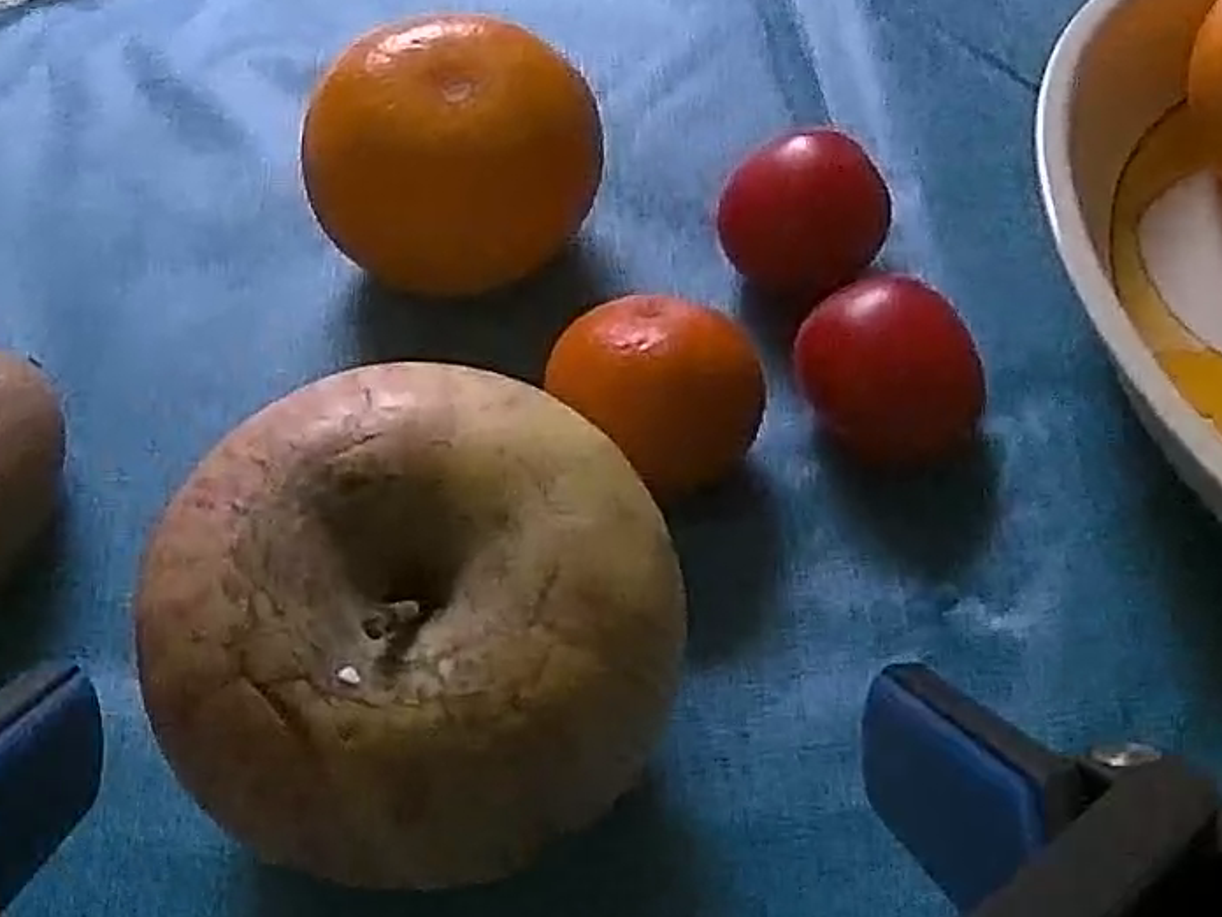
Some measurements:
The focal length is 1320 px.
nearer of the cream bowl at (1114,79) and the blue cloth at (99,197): cream bowl
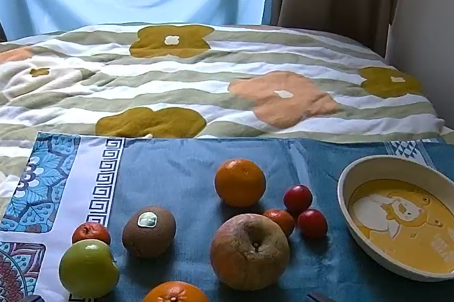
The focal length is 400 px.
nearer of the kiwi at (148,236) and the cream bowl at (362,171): kiwi
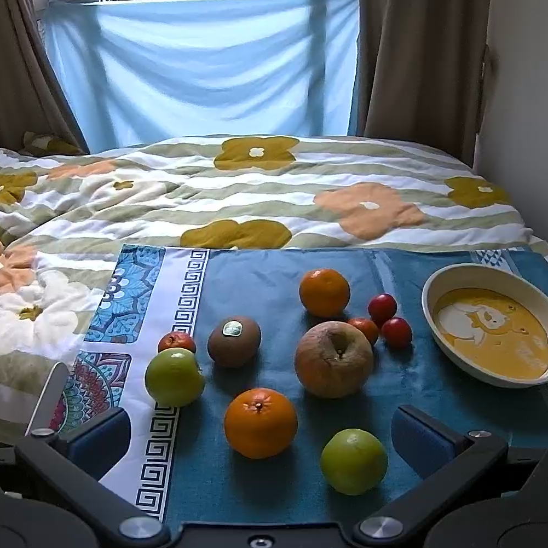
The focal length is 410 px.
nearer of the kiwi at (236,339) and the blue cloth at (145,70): kiwi
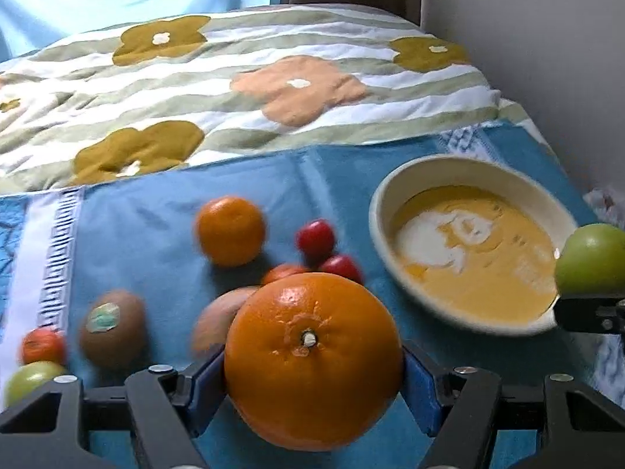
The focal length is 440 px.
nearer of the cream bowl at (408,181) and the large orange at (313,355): large orange
